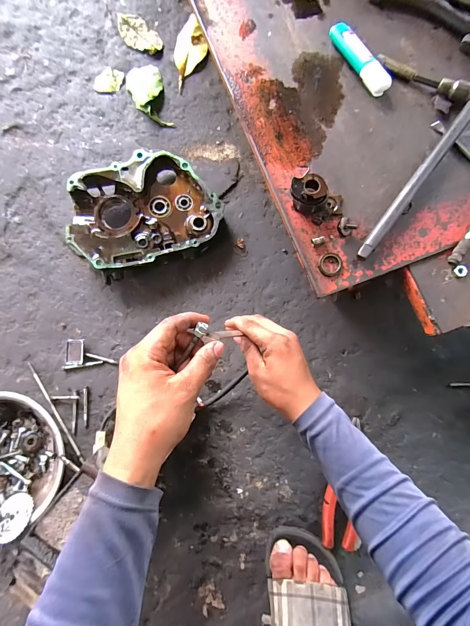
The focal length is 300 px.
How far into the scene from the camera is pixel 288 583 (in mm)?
417

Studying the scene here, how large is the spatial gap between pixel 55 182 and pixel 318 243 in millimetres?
501

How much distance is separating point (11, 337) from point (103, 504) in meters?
0.442

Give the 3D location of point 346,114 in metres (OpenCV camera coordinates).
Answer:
(0.138, -0.247, 0.376)

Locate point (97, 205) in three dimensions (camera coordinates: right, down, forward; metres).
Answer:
(-0.236, -0.185, 0.519)

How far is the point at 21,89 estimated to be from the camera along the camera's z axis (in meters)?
0.585

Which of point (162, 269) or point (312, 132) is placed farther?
point (162, 269)

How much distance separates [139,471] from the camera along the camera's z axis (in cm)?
22.9

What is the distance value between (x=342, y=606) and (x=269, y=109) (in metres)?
0.657

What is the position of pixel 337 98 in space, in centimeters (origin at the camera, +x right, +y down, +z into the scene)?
(12.8, -26.8, 37.9)

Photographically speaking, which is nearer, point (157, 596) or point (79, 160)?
point (157, 596)

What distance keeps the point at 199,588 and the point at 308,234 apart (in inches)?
21.44

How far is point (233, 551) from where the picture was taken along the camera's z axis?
1.542ft

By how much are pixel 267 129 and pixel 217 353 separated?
11.30 inches

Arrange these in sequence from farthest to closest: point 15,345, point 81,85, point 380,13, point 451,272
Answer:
1. point 81,85
2. point 15,345
3. point 380,13
4. point 451,272

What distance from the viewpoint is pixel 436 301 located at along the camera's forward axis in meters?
0.348

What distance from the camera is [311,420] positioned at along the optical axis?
331 millimetres

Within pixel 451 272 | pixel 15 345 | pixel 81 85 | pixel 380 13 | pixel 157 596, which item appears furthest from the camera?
pixel 81 85

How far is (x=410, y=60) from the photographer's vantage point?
380 mm

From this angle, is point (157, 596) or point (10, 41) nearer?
point (157, 596)

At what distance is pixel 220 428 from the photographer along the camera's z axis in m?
0.495

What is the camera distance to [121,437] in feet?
0.780

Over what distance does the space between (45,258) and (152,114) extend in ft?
1.077
